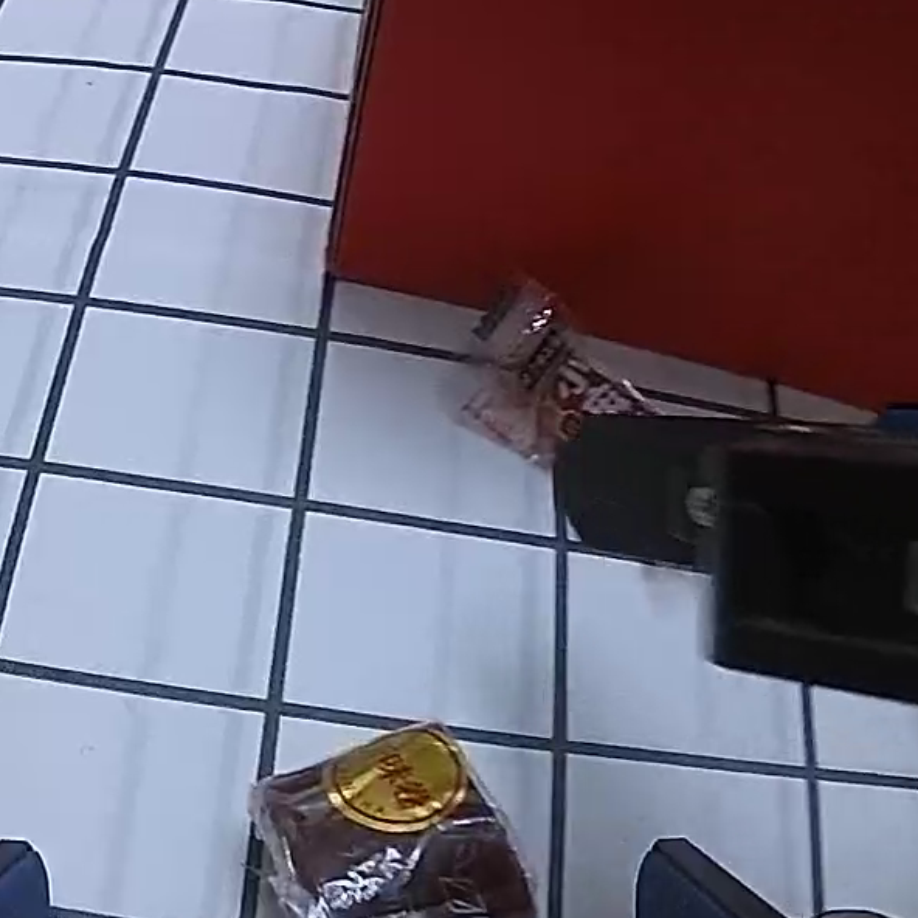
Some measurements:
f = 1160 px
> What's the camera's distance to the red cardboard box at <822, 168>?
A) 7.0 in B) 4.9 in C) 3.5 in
A
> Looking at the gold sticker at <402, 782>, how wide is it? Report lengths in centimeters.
1.8 cm.
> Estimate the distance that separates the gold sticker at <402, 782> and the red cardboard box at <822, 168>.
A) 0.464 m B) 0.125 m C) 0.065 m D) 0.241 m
B
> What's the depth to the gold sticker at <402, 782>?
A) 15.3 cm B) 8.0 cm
A
